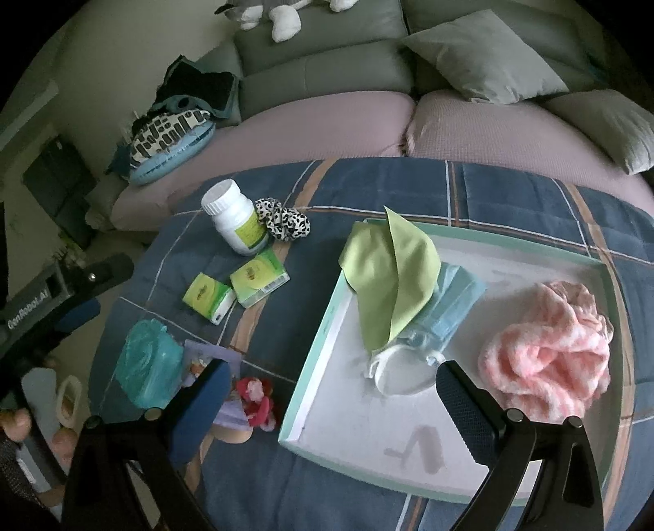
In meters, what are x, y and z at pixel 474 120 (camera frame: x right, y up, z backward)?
(0.316, 0.369, -0.394)

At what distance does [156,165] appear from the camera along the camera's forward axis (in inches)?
28.08

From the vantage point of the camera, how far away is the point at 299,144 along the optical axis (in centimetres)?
50.8

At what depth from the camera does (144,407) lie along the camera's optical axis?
165 mm

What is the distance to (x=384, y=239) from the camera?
22.4 centimetres

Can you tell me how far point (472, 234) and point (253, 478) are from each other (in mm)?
311

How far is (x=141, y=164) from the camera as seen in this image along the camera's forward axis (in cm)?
70.9

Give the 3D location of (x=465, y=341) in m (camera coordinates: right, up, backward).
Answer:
(0.116, -0.046, -0.191)

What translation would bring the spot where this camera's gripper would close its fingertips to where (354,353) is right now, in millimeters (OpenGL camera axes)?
(20, -21, -87)

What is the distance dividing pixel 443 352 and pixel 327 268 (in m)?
0.15

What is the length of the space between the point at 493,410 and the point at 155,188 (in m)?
1.11

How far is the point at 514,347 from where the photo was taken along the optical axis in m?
0.14

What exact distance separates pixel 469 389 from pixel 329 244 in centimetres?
23.8

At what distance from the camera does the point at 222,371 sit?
9.3 cm

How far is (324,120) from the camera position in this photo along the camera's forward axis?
1.849 ft

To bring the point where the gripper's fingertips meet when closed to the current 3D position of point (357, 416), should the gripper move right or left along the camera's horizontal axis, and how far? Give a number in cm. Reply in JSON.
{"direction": "right", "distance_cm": 2.1}

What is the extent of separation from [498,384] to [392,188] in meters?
0.28

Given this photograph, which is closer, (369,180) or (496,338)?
(496,338)

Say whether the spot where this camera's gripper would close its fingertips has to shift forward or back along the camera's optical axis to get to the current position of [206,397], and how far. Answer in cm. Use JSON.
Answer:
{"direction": "back", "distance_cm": 5.0}

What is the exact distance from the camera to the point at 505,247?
0.690ft

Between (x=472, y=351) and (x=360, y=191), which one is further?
(x=360, y=191)

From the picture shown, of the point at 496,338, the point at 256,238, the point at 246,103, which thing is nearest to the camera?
the point at 496,338

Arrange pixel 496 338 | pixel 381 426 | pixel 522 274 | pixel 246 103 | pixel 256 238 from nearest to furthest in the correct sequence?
pixel 496 338, pixel 381 426, pixel 522 274, pixel 256 238, pixel 246 103

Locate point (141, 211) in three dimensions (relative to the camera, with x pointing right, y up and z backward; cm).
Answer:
(-81.9, 33.1, -82.3)

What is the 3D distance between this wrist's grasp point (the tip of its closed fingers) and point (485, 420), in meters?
0.08

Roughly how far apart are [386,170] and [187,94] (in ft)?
3.44
